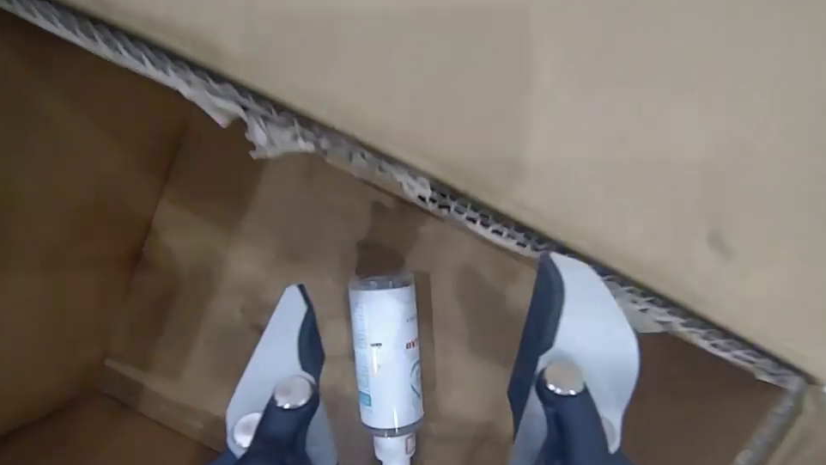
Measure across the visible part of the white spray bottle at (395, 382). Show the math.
Real size ≈ 3.7 cm
Edges: (356, 386), (421, 380)
Size in pixels = √((421 - 356)² + (386 - 380)²) = 65 px
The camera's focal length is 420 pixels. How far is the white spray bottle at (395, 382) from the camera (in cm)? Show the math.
Distance from the camera = focal length · real size / size in pixels = 420 · 3.7 / 65 = 23.9 cm
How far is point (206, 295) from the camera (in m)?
0.274
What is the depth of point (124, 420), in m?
0.275
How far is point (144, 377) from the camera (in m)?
0.283
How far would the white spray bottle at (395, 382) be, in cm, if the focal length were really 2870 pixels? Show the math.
Distance from the camera = focal length · real size / size in pixels = 2870 · 3.7 / 65 = 163.4 cm
